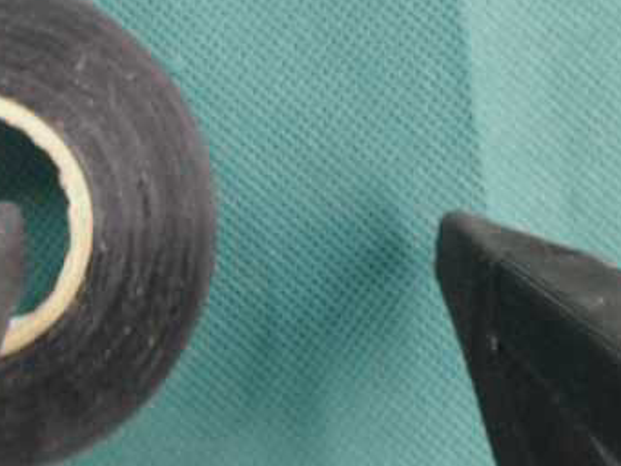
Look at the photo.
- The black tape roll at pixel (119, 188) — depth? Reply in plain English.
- The distance from the camera to the black tape roll at pixel (119, 188) is 6.1 inches.
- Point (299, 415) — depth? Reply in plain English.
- The distance from the camera to point (299, 415) is 7.0 inches.
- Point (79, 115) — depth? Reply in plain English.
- The distance from the camera to point (79, 115) is 6.0 inches.
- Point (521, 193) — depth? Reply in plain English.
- The distance from the camera to point (521, 193) is 7.0 inches.
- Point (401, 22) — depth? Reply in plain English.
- The distance from the camera to point (401, 22) is 6.9 inches.
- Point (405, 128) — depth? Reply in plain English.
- The distance from the camera to point (405, 128) is 6.9 inches.
